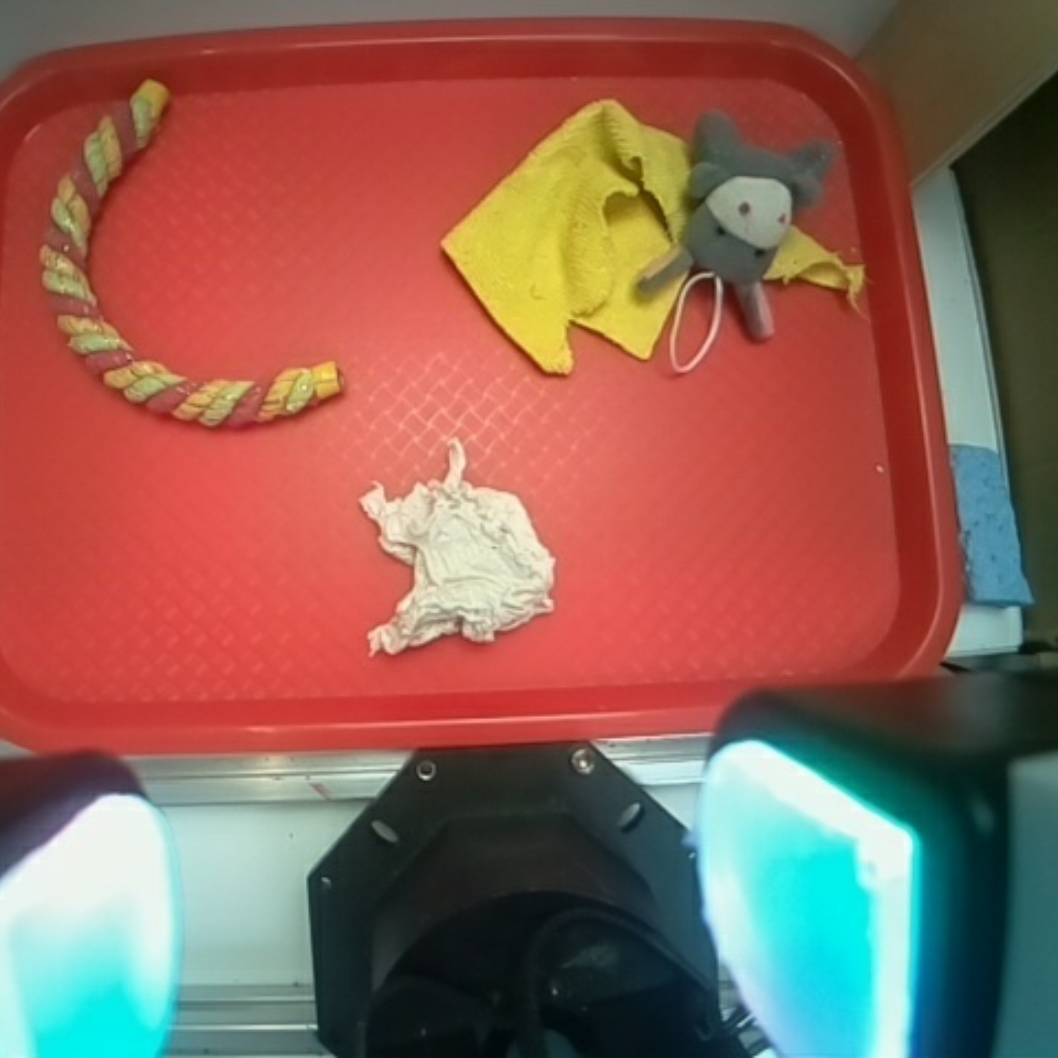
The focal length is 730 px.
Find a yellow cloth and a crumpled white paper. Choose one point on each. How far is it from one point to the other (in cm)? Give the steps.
Yellow cloth: at (580, 243), depth ≈ 29.1 cm
Crumpled white paper: at (459, 565), depth ≈ 27.6 cm
Offset in the image plane ≈ 13.9 cm
Depth offset = 29.1 − 27.6 = 1.5 cm
Straight-line distance = √(offset in the image plane² + depth offset²) = √(13.9² + 1.5²) = 14.0 cm
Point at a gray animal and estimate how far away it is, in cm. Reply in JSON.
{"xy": [739, 221], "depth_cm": 27.1}
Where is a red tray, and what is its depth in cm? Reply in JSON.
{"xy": [18, 642], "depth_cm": 29.1}
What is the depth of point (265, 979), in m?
0.282
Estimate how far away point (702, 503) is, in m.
0.299
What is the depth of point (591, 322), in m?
0.300
